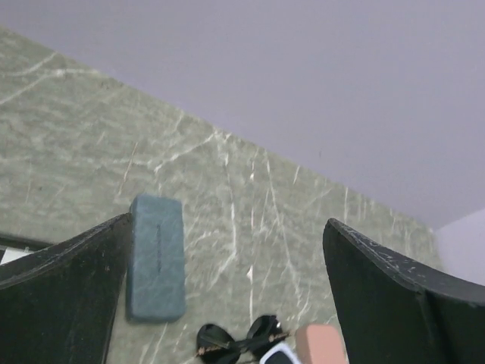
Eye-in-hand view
<question>The black-framed sunglasses near 266,329: nearer than 50 cm to the end effector's fingertips? Return a boolean.</question>
<answer>True</answer>
<question>Along the direction of approach, how far does the slate-blue case near 156,259 lie ahead of the tips?</question>
<answer>10.2 cm</answer>
<question>Is the slate-blue case near 156,259 right of the gripper or left of it?</question>
<answer>Left</answer>
